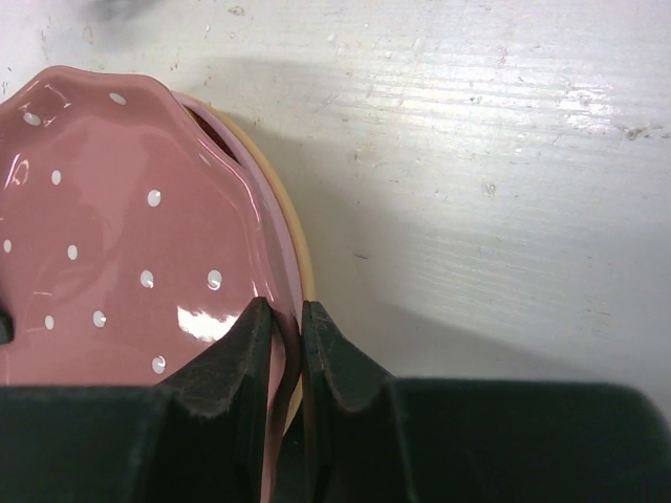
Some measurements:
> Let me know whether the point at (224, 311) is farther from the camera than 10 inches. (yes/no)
No
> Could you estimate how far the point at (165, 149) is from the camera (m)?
0.171 metres
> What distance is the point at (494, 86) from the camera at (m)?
0.164 metres
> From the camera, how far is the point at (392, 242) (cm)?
18.8 centimetres
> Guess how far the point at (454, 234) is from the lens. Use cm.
17.6 centimetres
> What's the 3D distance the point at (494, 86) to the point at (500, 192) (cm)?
3.7 centimetres
